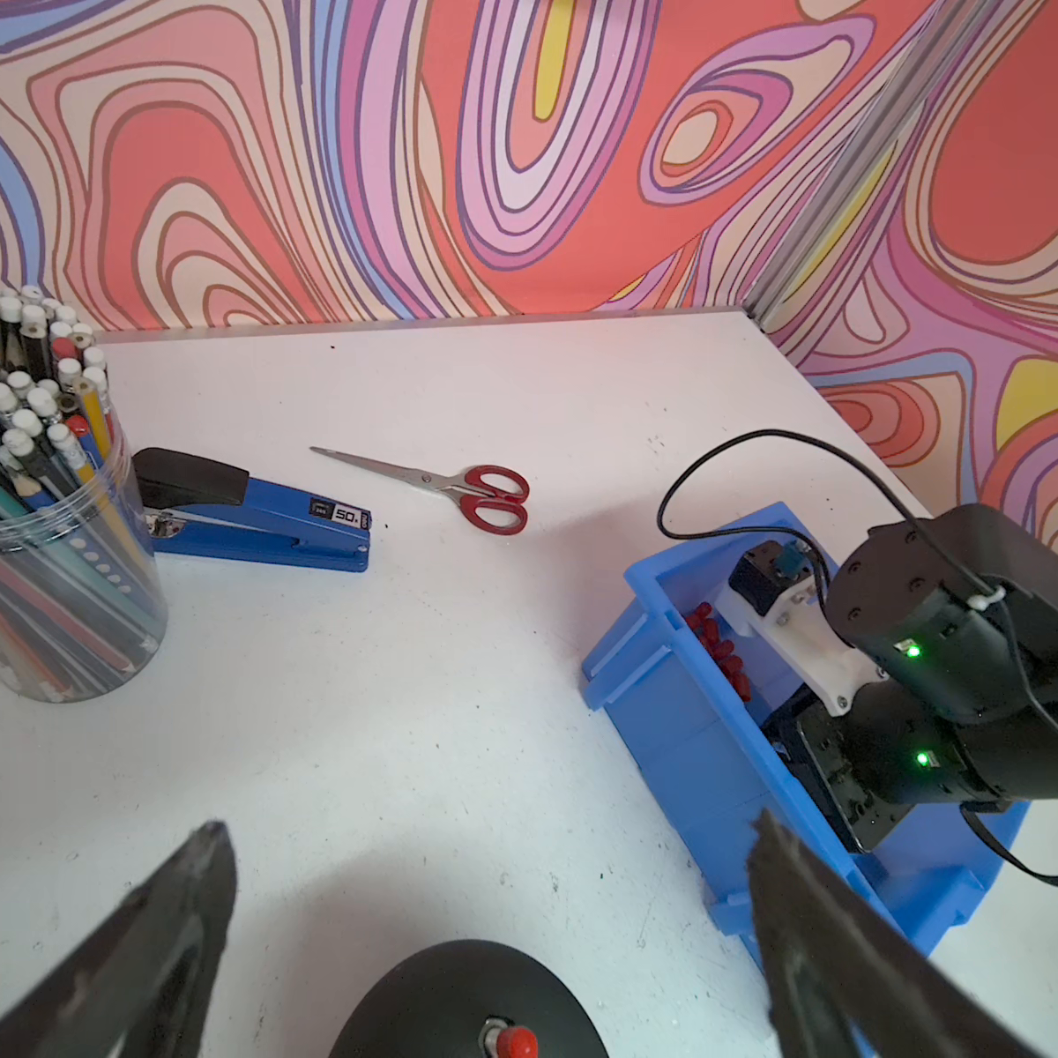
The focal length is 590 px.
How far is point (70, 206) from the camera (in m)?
0.42
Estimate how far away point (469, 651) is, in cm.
40.6
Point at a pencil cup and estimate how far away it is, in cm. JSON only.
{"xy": [49, 578], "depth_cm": 24.7}
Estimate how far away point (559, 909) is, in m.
0.33
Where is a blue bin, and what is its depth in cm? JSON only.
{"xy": [713, 769], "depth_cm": 33.5}
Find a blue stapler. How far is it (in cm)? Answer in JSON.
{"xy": [219, 512], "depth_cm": 36.6}
